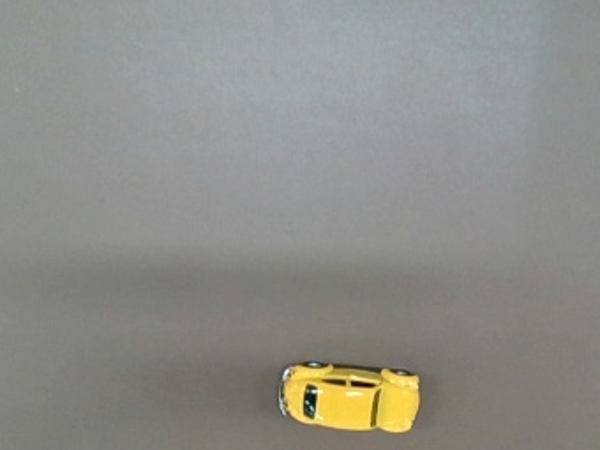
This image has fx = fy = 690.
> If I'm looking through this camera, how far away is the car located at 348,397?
Approximately 19.8 inches.
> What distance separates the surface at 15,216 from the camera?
Close to 20.7 inches.
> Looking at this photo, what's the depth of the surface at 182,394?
I'd say 21.3 inches.
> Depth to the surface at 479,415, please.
Looks like 21.4 inches.
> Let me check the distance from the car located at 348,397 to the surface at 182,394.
approx 5.3 inches
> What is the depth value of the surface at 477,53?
20.2 inches from the camera.
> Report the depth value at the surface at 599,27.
Around 20.1 inches.
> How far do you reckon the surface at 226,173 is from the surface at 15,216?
Around 6.5 inches.
